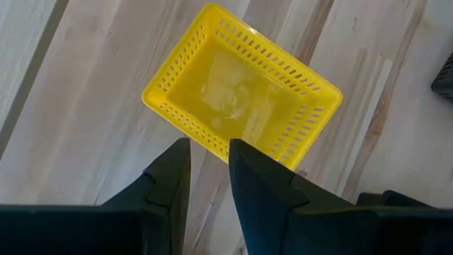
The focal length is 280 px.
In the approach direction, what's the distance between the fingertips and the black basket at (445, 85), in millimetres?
About 177 millimetres.
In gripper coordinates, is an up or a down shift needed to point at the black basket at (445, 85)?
In the gripper frame, pointing straight at the black basket at (445, 85) requires the gripper to move down.
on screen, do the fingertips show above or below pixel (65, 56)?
In the photo, the fingertips are below pixel (65, 56).
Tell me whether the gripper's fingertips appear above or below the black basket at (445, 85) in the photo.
In the photo, the gripper's fingertips are below the black basket at (445, 85).
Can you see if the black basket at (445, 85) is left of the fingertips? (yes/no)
no
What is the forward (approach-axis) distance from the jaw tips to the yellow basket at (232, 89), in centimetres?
19.9 centimetres or so.
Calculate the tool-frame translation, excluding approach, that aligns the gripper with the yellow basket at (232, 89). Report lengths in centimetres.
You'd move 3.7 centimetres to the right and 3.4 centimetres down.
